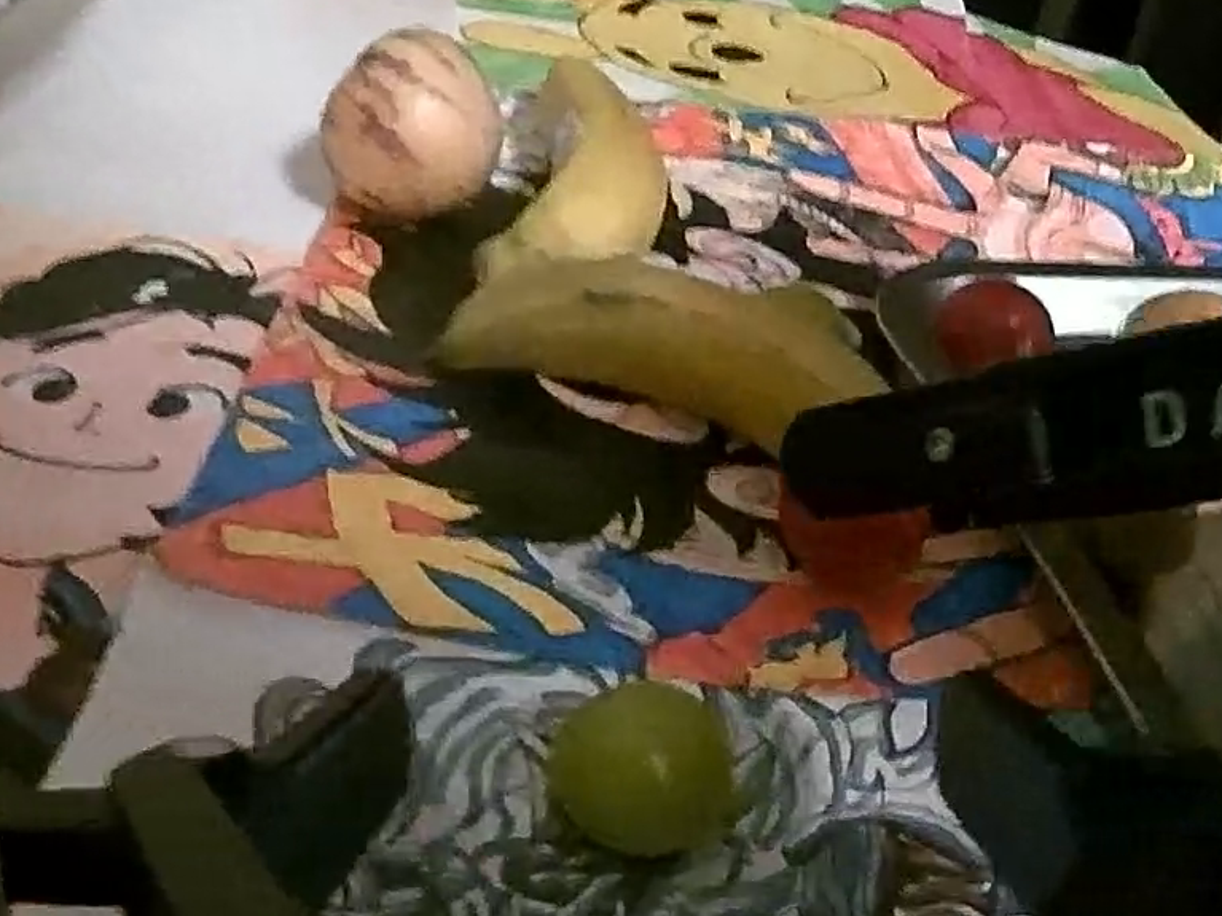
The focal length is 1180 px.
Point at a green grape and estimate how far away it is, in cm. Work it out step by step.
Location: (641, 763)
Opposite edges: (547, 796), (732, 750)
Size in the image = √((732 - 547)² + (796 - 750)²) = 191 px
Physical size ≈ 2.8 cm
Distance = focal length · physical size / size in the image = 1180 · 2.8 / 191 = 17.3 cm
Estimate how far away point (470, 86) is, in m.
0.31
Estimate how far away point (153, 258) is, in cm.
28.9
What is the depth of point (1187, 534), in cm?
25.3
